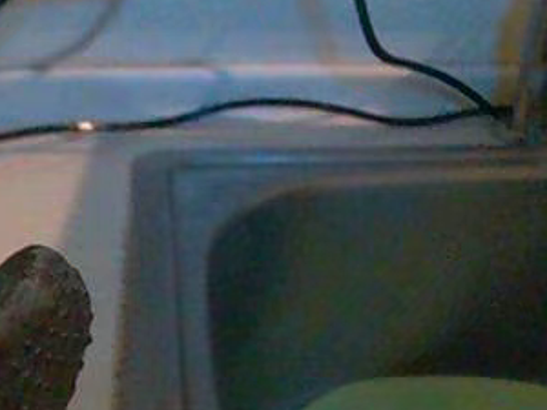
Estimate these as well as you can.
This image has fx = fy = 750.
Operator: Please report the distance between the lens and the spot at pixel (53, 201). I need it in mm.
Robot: roughly 370 mm
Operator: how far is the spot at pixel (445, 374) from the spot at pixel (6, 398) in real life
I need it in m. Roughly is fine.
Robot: roughly 0.43 m
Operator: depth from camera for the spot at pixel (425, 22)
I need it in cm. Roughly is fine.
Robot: roughly 47 cm
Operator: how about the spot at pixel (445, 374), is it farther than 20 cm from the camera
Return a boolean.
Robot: true
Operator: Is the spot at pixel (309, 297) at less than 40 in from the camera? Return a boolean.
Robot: true
